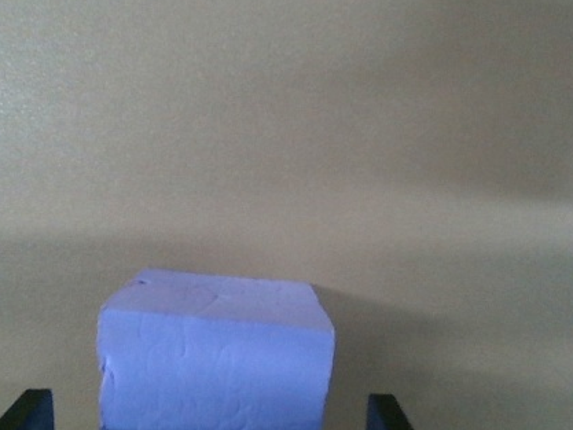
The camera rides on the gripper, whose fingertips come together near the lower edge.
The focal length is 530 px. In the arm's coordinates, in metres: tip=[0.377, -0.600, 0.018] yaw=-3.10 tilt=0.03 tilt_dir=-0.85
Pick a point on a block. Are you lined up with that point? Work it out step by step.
Block: at (217, 363)
Spot straight below the gripper: (211, 420)
Error right in the picture ≈ 0.005 m
Error up in the picture ≈ 0.030 m
Picture right, in the arm's axes = (cos(yaw), sin(yaw)) = (cos(-3.10), sin(-3.10)) = (-0.999, -0.042)
Picture up, in the arm's axes = (-sin(yaw), cos(yaw)) = (0.042, -0.999)
Move = error right × picture right + error up × picture up = 0.005 × (-0.999, -0.042) + 0.030 × (0.042, -0.999) = (-0.004, -0.030) m
New position = tip + move = (0.377, -0.600) + (-0.004, -0.030) = (0.373, -0.630) m
Distance to move = √((-0.004)² + (-0.030)²) = 0.030 m
Lined up (within 0.02 m)? 0.030 ≥ 0.02, so no
